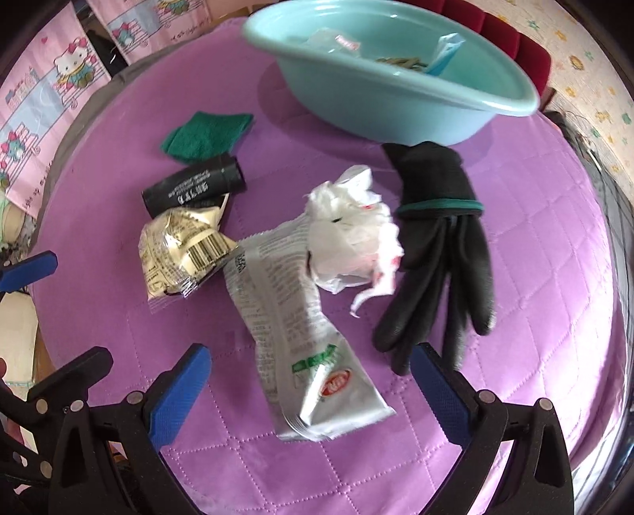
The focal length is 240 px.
[request] Give the depth of pixel (x=116, y=370) relative to the camera.
(A) 75 mm (B) 146 mm (C) 20 mm (D) 38 mm
[reply] (B) 146 mm
[request] Which of these two is further from the camera: pixel (x=212, y=383), pixel (x=139, y=108)?
(A) pixel (x=212, y=383) (B) pixel (x=139, y=108)
[reply] (B) pixel (x=139, y=108)
[request] Need depth of pixel (x=126, y=284) from the camera.
(A) 37 mm (B) 18 mm (C) 163 mm (D) 78 mm
[reply] (C) 163 mm
